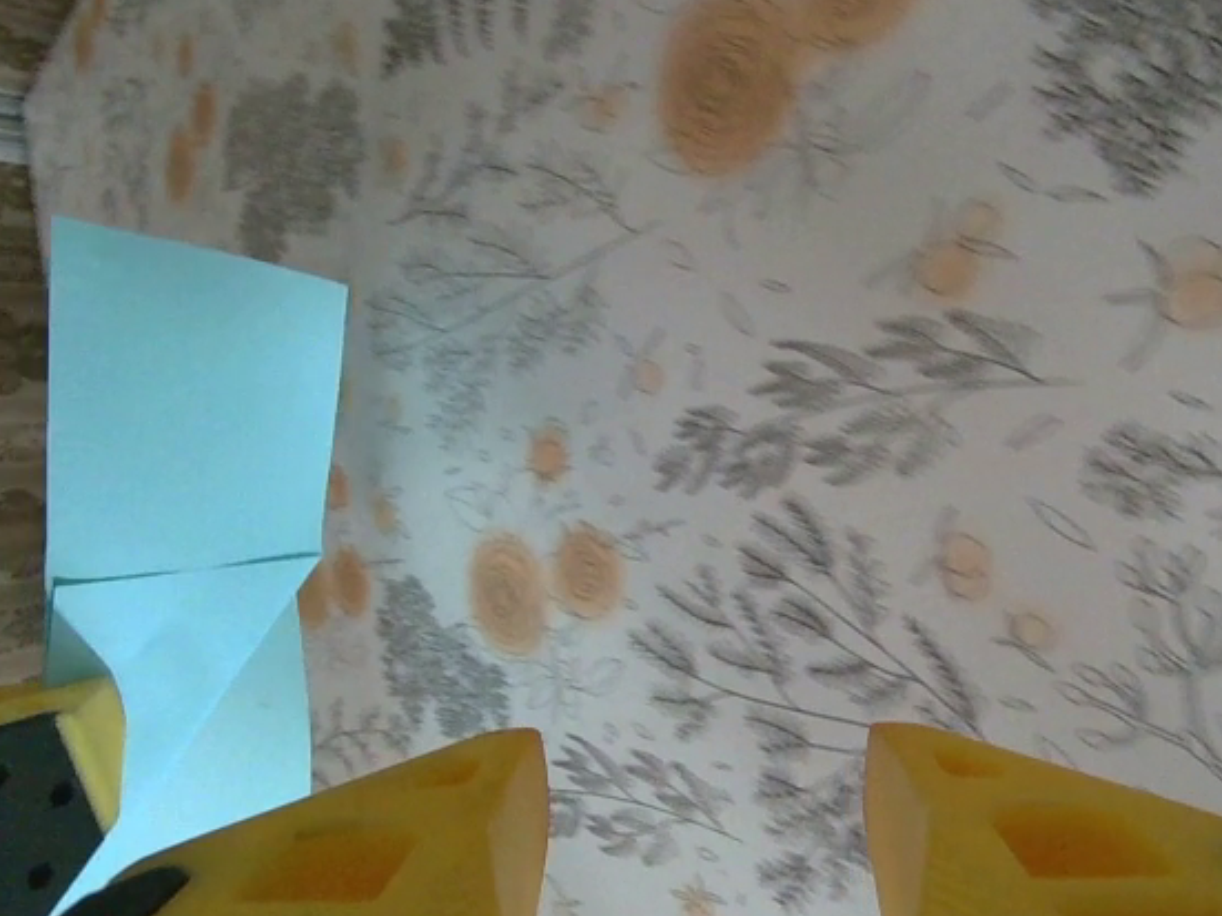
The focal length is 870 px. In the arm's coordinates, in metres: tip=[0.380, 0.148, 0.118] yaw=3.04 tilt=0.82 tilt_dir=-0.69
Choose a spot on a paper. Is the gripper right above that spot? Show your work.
Paper: pixel (194, 360)
Spot straight below the gripper: (1054, 604)
Error right in the image: about -0.227 m
Error up in the image: about 0.058 m
Image right, in the arm's axes = (cos(yaw), sin(yaw)) = (cos(3.04), sin(3.04)) = (-0.995, 0.101)
Image up, in the arm's axes = (-sin(yaw), cos(yaw)) = (-0.101, -0.995)
Move = error right * image right + error up * image up = -0.227 * (-0.995, 0.101) + 0.058 * (-0.101, -0.995) = (0.220, -0.081) m
Goal = tip + move = (0.380, 0.148) + (0.220, -0.081) = (0.600, 0.067) m
Distance to move = sqrt(0.220^2 + (-0.081)^2) = 0.234 m
Lined up (within 0.02 m)? 0.234 >= 0.02, so no
